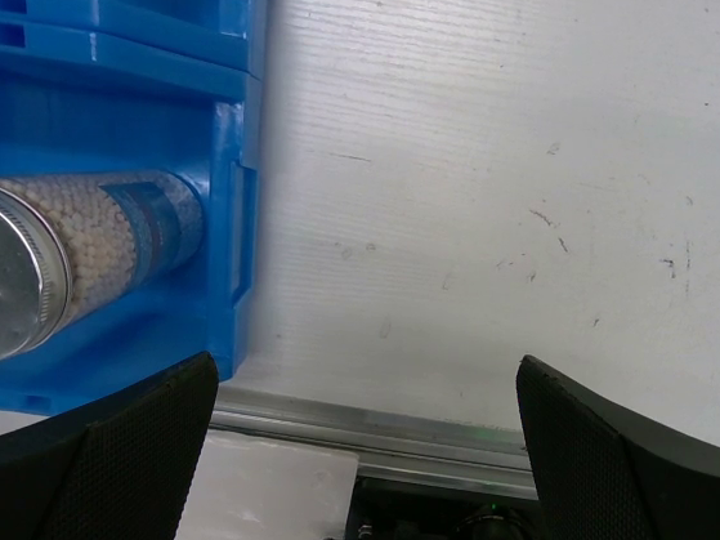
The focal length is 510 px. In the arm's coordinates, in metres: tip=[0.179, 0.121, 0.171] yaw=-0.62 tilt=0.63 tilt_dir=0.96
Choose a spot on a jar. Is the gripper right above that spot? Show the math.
Jar: pixel (65, 241)
Spot straight below the gripper: (380, 269)
Offset right in the image ≈ -0.101 m
Offset up in the image ≈ 0.033 m
Image right, in the arm's axes = (cos(yaw), sin(yaw)) = (cos(-0.62), sin(-0.62)) = (0.814, -0.581)
Image up, in the arm's axes = (-sin(yaw), cos(yaw)) = (0.581, 0.814)
Move = offset right × image right + offset up × image up = -0.101 × (0.814, -0.581) + 0.033 × (0.581, 0.814) = (-0.063, 0.086) m
Target = tip + move = (0.179, 0.121) + (-0.063, 0.086) = (0.116, 0.207) m
Distance to move = √((-0.063)² + 0.086²) = 0.107 m
Lined up (within 0.02 m)? 0.107 ≥ 0.02, so no
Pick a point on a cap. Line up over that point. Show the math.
Cap: pixel (21, 263)
Spot straight below the gripper: (380, 269)
Offset right in the image ≈ -0.105 m
Offset up in the image ≈ 0.028 m
Image right, in the arm's axes = (cos(yaw), sin(yaw)) = (cos(-0.62), sin(-0.62)) = (0.814, -0.581)
Image up, in the arm's axes = (-sin(yaw), cos(yaw)) = (0.581, 0.814)
Move = offset right × image right + offset up × image up = -0.105 × (0.814, -0.581) + 0.028 × (0.581, 0.814) = (-0.069, 0.084) m
Target = tip + move = (0.179, 0.121) + (-0.069, 0.084) = (0.110, 0.205) m
Distance to move = √((-0.069)² + 0.084²) = 0.109 m
Lined up before moving (within 0.02 m)? 0.109 ≥ 0.02, so no
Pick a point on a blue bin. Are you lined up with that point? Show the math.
Blue bin: pixel (70, 99)
Spot straight below the gripper: (380, 269)
Offset right in the image ≈ -0.173 m
Offset up in the image ≈ 0.095 m
Image right, in the arm's axes = (cos(yaw), sin(yaw)) = (cos(-0.62), sin(-0.62)) = (0.814, -0.581)
Image up, in the arm's axes = (-sin(yaw), cos(yaw)) = (0.581, 0.814)
Move = offset right × image right + offset up × image up = -0.173 × (0.814, -0.581) + 0.095 × (0.581, 0.814) = (-0.086, 0.178) m
Target = tip + move = (0.179, 0.121) + (-0.086, 0.178) = (0.093, 0.299) m
Distance to move = √((-0.086)² + 0.178²) = 0.198 m
Lined up (within 0.02 m)? 0.198 ≥ 0.02, so no
